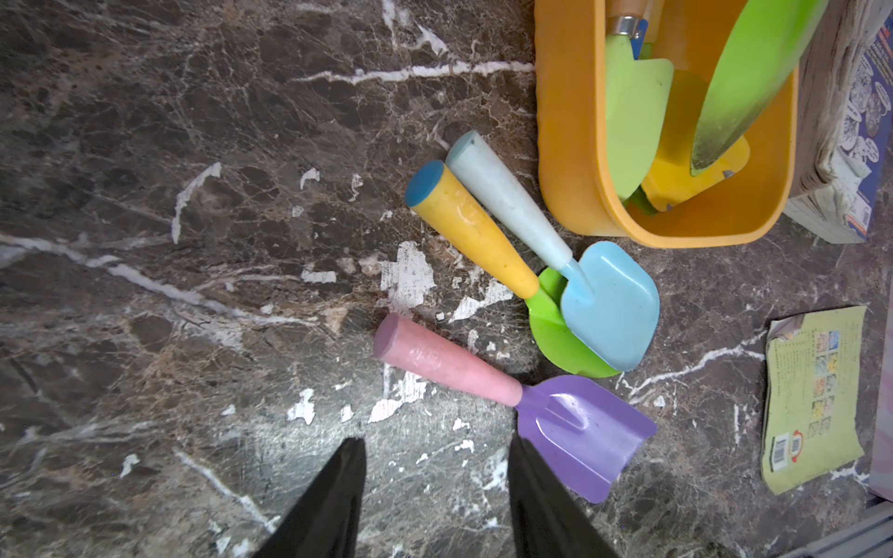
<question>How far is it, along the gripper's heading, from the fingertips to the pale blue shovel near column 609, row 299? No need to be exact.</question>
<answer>134 mm</answer>
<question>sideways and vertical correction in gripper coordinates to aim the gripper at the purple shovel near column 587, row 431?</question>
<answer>104 mm to the right / 97 mm down</answer>
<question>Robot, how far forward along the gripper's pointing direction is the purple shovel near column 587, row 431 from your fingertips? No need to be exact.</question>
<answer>84 mm</answer>
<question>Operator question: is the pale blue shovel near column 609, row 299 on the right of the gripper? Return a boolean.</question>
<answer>true</answer>
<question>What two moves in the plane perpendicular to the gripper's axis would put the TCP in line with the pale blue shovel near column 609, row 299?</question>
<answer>126 mm to the right / 28 mm down</answer>
